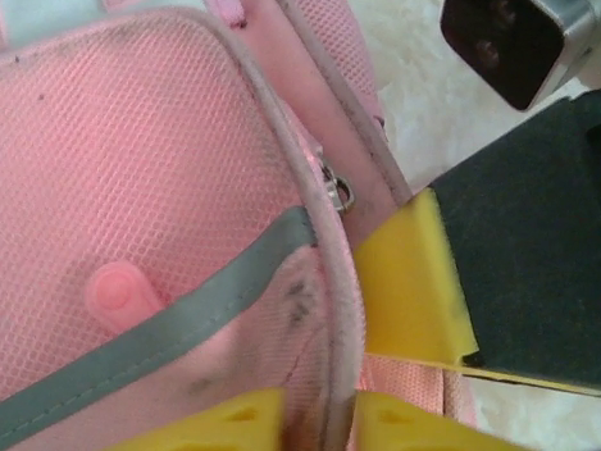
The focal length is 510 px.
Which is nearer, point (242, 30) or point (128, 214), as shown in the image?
point (128, 214)

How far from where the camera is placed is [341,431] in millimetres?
89

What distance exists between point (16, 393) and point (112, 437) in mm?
26

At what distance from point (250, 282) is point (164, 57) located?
7.0cm

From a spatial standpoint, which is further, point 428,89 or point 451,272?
point 428,89

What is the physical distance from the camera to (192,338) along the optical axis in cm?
11.6

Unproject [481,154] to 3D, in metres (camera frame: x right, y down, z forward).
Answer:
(0.036, -0.014, 0.099)

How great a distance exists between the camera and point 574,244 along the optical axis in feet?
0.298

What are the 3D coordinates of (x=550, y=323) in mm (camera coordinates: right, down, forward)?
(45, 18, 88)

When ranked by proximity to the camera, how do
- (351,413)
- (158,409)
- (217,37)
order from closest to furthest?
(351,413), (158,409), (217,37)

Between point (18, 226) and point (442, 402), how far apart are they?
118 mm

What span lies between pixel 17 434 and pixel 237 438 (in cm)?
7.3

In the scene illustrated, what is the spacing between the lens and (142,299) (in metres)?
0.124

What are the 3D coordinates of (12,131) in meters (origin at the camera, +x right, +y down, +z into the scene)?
(-0.081, -0.026, 0.143)

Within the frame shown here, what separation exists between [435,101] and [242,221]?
257 mm

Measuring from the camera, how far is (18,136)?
0.143m

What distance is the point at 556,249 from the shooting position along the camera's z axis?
0.299 ft

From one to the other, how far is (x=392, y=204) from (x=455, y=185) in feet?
0.136

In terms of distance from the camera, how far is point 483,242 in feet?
0.310

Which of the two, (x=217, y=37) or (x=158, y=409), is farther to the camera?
(x=217, y=37)

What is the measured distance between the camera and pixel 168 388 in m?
0.114

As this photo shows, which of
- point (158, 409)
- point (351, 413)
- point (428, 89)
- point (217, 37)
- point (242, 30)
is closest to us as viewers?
point (351, 413)

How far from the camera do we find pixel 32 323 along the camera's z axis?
12.7cm
